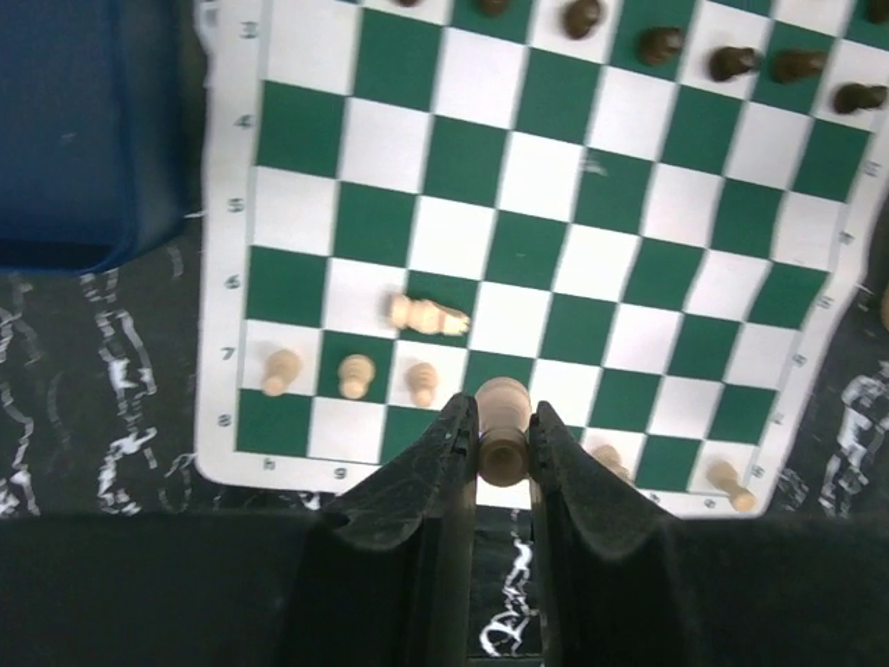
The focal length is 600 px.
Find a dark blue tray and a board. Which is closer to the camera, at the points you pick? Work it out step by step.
Dark blue tray: pixel (57, 114), depth ≈ 25.0 cm
Board: pixel (459, 160), depth ≈ 28.0 cm
Depths: 25.0 < 28.0
Closer to the camera: dark blue tray
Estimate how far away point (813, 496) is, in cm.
38.4
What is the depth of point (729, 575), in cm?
3.2
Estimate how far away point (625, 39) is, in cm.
27.3
